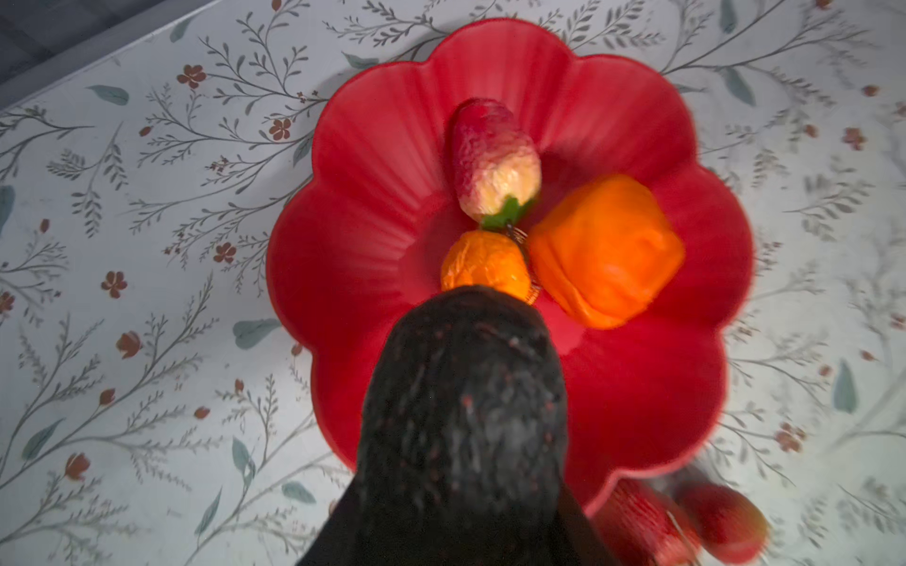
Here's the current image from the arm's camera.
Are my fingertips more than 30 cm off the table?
no
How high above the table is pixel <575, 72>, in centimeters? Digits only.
4.5
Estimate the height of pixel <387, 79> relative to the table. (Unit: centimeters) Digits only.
4.8
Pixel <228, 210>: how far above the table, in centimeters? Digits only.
0.0
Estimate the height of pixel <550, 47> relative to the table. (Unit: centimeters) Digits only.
4.8
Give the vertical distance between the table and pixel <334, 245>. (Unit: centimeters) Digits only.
3.1
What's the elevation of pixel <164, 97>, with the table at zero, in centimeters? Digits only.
0.0
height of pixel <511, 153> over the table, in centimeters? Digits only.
5.0
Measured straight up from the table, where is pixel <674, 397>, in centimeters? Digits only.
3.7
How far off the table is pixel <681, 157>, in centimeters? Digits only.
4.6
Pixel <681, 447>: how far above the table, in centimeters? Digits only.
4.8
